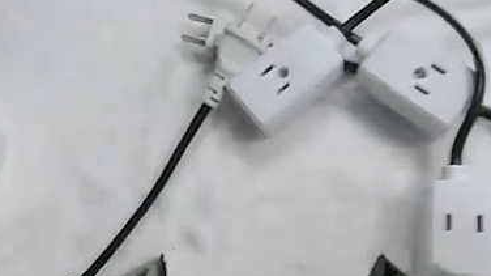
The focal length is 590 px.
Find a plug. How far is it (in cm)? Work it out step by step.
Pixel: (426, 86)
Edges: (361, 43), (463, 110)
Apparent size = √((463 − 361)² + (110 − 43)²) = 122 px
True size ≈ 5.0 cm
Distance = focal length × true size / apparent size = 590 × 5.0 / 122 = 24.2 cm
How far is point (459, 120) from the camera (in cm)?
25.6
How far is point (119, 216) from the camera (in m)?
0.269
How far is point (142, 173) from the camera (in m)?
0.273
